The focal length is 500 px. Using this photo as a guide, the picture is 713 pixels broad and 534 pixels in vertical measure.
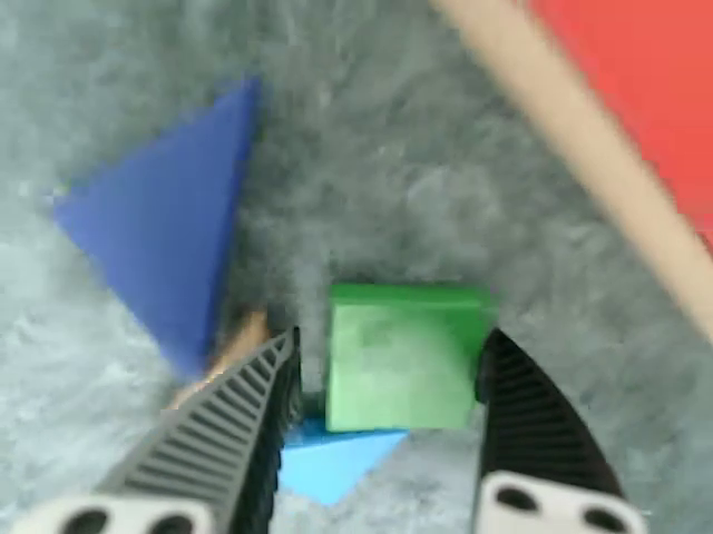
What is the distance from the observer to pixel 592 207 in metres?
0.116

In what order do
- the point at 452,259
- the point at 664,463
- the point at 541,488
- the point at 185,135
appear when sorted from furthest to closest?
1. the point at 664,463
2. the point at 452,259
3. the point at 185,135
4. the point at 541,488

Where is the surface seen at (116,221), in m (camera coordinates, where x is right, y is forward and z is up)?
(-0.048, 0.101, 0.010)

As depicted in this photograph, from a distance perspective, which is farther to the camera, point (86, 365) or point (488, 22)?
point (86, 365)

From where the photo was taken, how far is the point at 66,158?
102 mm

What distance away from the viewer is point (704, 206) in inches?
4.43

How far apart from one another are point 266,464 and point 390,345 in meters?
0.039

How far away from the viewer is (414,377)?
0.121 m

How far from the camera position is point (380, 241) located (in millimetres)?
115

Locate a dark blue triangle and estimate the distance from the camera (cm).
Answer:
(168, 221), 10.1 cm

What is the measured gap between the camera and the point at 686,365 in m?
0.139

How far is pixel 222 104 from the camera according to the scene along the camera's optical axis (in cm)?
9.4

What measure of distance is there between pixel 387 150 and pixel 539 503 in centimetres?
7.1

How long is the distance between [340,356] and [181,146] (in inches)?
2.25

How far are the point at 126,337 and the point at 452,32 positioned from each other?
0.326 feet

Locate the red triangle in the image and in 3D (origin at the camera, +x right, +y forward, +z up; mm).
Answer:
(636, 55), at (54, 97, 41)

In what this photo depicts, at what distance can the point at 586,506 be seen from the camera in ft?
0.237

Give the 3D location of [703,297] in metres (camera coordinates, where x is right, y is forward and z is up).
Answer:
(0.087, 0.126, -0.007)

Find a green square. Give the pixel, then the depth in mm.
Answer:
[401,356], 119 mm
